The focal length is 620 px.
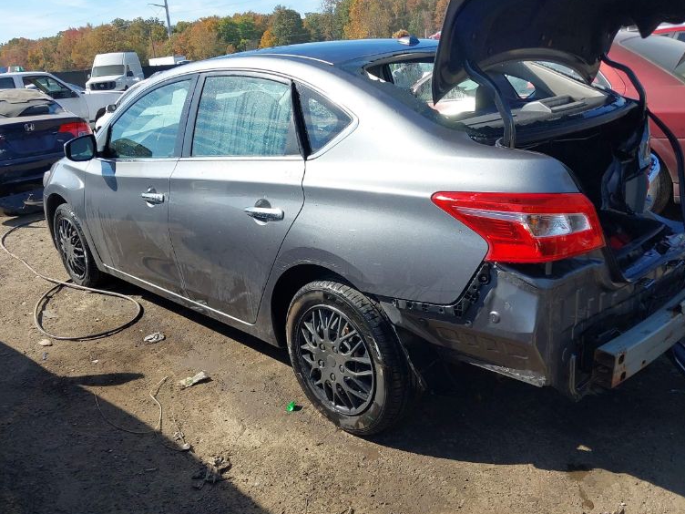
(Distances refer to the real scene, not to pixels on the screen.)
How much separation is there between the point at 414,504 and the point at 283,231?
1318 millimetres

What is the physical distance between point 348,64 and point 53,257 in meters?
4.39

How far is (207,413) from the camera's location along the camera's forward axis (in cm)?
329

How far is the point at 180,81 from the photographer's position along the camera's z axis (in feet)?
12.1

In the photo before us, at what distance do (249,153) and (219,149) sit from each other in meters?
0.28

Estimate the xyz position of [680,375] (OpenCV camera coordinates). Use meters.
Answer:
(1.80, 0.63, 3.30)

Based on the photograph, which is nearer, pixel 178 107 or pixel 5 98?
pixel 178 107

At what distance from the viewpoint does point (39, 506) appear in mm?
2692

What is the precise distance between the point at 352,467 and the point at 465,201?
1329 mm

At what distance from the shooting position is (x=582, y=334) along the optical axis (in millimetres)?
2368

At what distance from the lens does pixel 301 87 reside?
294cm

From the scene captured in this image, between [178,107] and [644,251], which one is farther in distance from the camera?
[178,107]

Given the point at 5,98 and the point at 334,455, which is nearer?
the point at 334,455

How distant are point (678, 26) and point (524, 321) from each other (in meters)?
5.37

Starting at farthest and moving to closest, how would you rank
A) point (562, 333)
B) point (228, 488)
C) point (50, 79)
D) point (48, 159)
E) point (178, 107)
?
point (50, 79), point (48, 159), point (178, 107), point (228, 488), point (562, 333)

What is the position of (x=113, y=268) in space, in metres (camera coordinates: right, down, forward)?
(-1.66, 0.08, 4.48)

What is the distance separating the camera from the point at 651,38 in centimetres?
543

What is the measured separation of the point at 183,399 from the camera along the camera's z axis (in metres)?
3.44

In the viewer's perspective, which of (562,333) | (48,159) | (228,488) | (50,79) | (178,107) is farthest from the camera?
(50,79)

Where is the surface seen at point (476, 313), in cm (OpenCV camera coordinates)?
(50, 21, 232)

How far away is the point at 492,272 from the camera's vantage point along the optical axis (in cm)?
227

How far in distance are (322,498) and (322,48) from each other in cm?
221

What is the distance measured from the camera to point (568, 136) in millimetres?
3024
